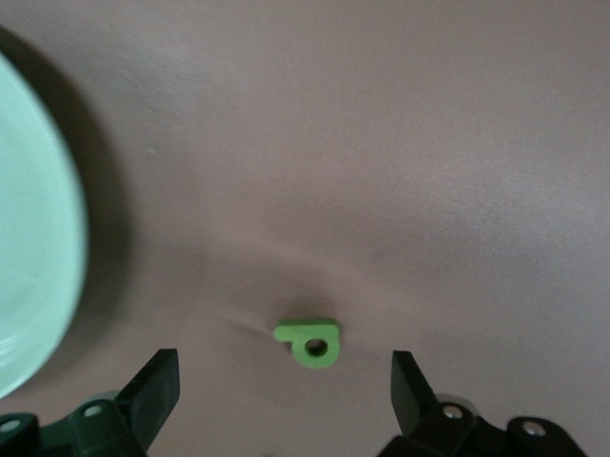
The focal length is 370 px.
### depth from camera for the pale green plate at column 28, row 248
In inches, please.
7.1 in.

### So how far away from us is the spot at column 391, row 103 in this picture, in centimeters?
16.9 cm.

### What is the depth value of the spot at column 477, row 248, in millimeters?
183 mm.

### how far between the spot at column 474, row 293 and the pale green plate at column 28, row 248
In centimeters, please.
22.4 cm.

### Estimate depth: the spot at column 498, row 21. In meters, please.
0.161 m.

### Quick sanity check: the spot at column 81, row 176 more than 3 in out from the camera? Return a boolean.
True

